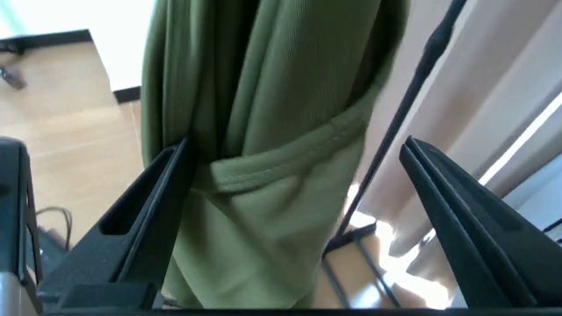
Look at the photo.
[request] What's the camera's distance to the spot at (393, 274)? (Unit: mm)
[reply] 959 mm
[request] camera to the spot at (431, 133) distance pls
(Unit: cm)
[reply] 71 cm
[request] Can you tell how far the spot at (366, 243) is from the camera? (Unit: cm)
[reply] 103 cm
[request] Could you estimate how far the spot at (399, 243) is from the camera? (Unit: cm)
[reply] 100 cm
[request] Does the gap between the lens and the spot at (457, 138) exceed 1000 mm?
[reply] No
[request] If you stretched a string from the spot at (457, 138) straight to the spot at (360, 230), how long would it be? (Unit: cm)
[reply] 52 cm
